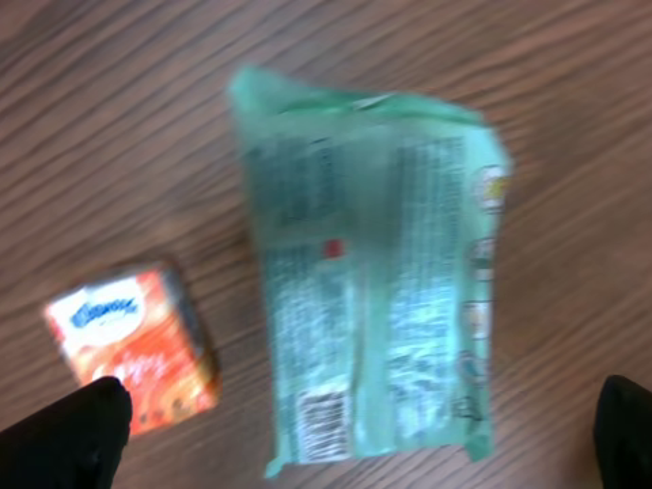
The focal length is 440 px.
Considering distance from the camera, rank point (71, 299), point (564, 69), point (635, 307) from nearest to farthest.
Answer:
1. point (71, 299)
2. point (564, 69)
3. point (635, 307)

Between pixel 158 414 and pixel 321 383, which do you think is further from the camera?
pixel 158 414

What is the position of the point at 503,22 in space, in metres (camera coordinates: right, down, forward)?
(0.090, -0.112, 0.216)

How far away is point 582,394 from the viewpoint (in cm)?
8.6

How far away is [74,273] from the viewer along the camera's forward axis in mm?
223

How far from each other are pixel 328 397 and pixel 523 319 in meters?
0.161

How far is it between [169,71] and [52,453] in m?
0.181

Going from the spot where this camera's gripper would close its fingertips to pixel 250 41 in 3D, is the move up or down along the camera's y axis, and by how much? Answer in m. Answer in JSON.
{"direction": "up", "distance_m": 0.129}

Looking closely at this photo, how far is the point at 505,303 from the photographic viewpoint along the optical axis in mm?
246

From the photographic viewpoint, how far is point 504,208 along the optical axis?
0.235 meters

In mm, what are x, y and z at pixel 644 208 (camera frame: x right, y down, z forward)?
(185, -21, 243)

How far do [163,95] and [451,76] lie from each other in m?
0.140

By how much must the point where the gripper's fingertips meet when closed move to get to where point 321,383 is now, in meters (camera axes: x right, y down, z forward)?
(-0.007, 0.008, 0.040)

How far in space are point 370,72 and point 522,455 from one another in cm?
24.5

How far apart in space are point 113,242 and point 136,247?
0.011 meters

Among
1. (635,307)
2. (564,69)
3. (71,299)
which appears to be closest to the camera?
(71,299)

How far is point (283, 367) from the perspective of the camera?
0.132m

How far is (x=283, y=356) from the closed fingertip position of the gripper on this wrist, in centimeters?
4.0

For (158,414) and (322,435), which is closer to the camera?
(322,435)

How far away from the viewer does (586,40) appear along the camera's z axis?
0.726 ft

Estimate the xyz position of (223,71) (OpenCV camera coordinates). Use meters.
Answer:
(-0.048, -0.081, 0.210)

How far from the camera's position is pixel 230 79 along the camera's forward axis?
21.1 cm

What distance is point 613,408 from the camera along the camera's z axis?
7.7 centimetres

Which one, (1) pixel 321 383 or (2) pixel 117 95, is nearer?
(1) pixel 321 383

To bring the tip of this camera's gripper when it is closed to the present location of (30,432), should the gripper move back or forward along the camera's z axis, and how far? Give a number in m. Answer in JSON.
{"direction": "back", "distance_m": 0.027}

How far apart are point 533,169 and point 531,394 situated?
13.6cm

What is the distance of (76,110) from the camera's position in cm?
20.8
